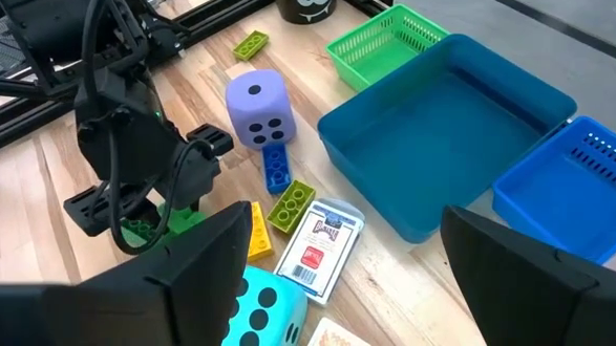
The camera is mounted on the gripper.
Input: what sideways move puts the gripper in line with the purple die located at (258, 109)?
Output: left by 8.2 centimeters
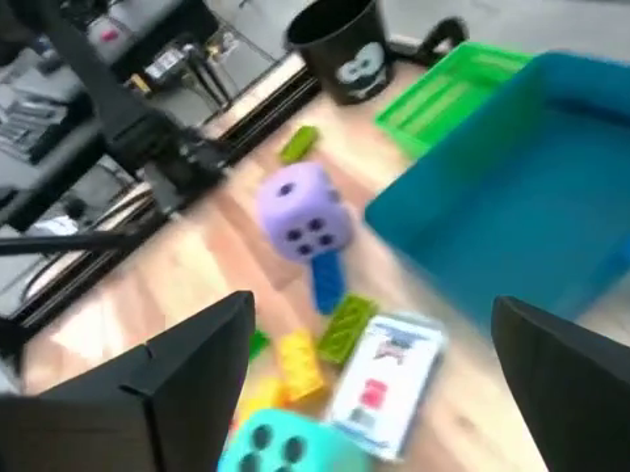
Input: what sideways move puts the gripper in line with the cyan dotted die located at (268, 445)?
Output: left by 5.5 centimeters
